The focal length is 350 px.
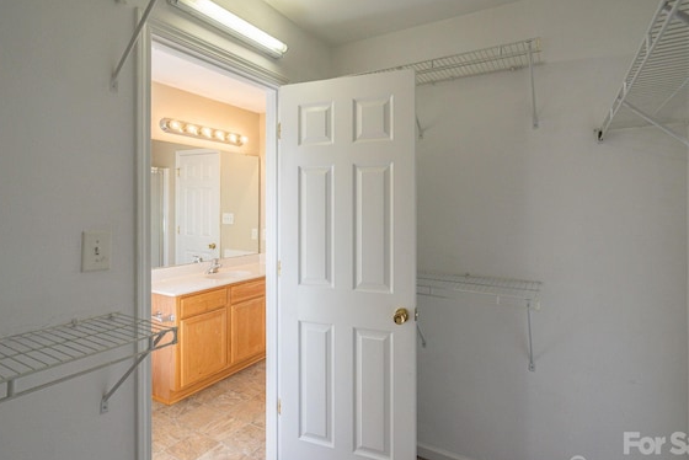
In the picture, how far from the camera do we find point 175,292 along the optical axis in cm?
270

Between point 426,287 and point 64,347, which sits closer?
point 64,347

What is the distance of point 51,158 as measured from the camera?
3.62 ft

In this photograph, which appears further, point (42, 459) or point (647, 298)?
point (647, 298)

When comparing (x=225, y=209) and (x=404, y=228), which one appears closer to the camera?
(x=404, y=228)

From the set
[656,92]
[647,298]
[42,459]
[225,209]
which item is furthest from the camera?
[225,209]

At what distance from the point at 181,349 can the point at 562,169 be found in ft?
9.18

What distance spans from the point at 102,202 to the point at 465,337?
1767 mm

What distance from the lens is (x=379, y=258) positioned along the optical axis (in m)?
1.65

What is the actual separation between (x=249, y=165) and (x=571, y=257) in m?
3.31

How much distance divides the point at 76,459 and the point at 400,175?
1557 mm

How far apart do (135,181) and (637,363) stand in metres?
2.23

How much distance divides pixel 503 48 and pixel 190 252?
2998 mm

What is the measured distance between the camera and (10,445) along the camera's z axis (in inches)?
39.2

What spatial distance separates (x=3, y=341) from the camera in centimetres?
99

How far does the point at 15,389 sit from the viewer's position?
1027 millimetres

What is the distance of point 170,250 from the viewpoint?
323 cm

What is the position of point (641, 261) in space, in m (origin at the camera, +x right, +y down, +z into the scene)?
(1.33, 0.14, 1.52)

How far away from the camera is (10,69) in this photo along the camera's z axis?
103cm

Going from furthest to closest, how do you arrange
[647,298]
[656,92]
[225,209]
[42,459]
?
[225,209], [647,298], [656,92], [42,459]

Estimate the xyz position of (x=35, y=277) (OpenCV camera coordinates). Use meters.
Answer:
(-0.90, 0.14, 1.06)

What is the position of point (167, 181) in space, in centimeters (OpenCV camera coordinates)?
(-160, -43, 327)

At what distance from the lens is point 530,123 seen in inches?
68.6
